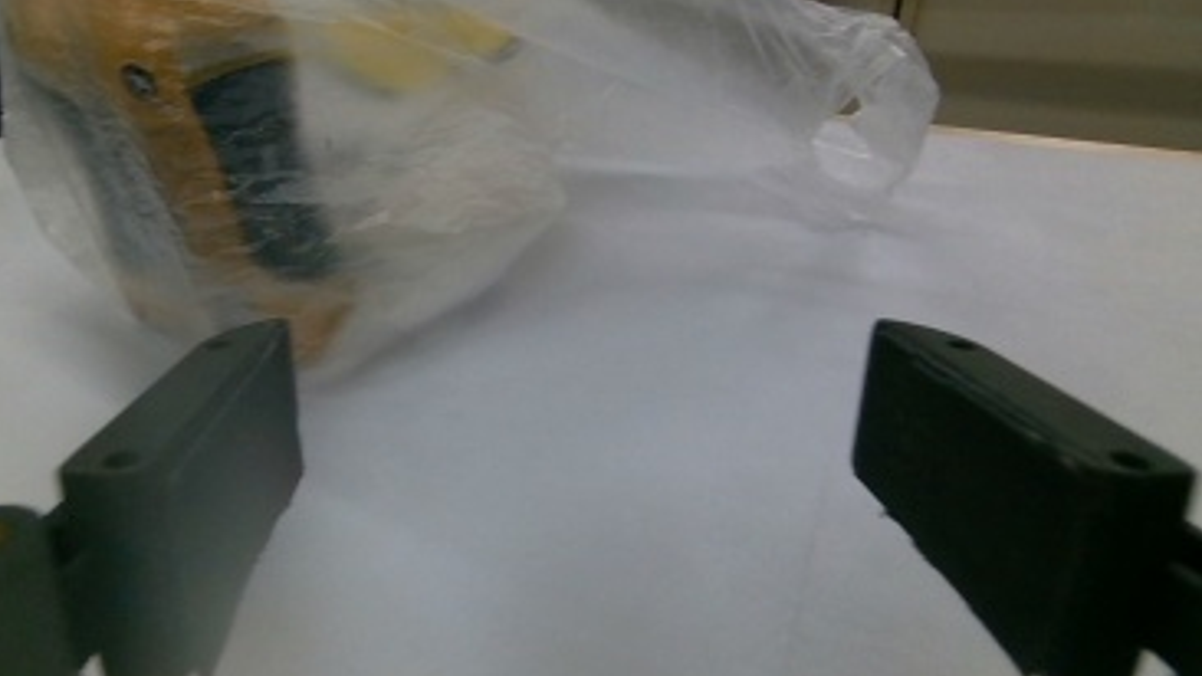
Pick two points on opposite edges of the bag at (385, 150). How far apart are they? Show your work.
Real size ≈ 37.7 cm
Edge pixels: (4, 150), (921, 150)
Apparent size = 921 − 4 = 917 px
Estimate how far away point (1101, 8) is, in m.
1.169
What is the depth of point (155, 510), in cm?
6.3
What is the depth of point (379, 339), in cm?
27.8
